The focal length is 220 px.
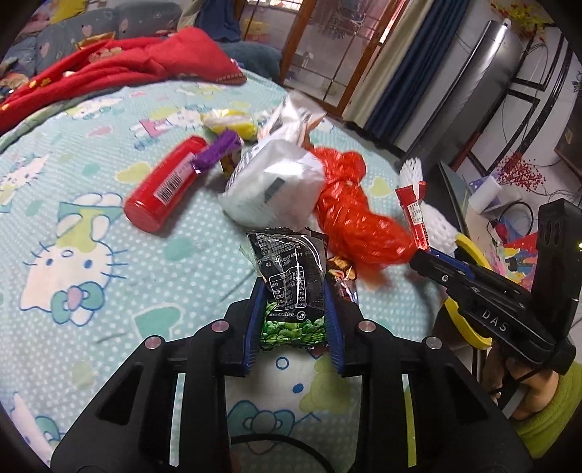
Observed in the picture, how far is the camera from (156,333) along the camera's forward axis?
102mm

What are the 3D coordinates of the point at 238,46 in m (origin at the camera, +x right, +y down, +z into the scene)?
(-0.421, -1.458, 1.279)

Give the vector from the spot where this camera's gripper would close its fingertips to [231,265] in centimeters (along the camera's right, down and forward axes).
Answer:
(-4.1, -1.2, 1.8)

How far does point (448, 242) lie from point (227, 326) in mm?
228

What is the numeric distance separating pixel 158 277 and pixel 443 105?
6.550 feet

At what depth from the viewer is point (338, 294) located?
0.101 m

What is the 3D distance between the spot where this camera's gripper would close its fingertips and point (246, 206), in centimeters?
5.8

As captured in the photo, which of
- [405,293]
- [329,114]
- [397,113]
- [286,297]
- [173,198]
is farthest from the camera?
[329,114]

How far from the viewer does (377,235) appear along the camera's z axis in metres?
0.143

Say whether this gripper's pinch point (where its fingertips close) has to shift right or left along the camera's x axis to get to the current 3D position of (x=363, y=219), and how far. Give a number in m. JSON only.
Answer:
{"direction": "right", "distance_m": 0.051}

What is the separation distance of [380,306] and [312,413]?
3.80 inches

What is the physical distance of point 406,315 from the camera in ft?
0.535

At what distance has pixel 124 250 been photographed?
124 millimetres

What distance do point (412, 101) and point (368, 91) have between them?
410 mm

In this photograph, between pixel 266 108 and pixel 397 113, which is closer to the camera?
pixel 266 108

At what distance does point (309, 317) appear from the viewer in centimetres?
10.5

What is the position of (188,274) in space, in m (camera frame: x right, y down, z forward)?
(-0.067, 0.028, 0.133)

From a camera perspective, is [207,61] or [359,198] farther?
[207,61]

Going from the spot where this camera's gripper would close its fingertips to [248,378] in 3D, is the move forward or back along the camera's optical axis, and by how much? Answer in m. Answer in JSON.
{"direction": "back", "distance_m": 0.026}

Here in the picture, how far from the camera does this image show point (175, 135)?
0.710ft

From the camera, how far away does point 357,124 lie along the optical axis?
1891mm

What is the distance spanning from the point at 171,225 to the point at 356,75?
2.365 metres

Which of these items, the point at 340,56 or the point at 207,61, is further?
the point at 340,56

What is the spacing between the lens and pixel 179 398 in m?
0.081

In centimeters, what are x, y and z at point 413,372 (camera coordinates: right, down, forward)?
(4.4, 5.1, 6.1)

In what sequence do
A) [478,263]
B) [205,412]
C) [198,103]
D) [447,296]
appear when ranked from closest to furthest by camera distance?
1. [205,412]
2. [447,296]
3. [198,103]
4. [478,263]

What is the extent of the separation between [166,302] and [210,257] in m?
0.044
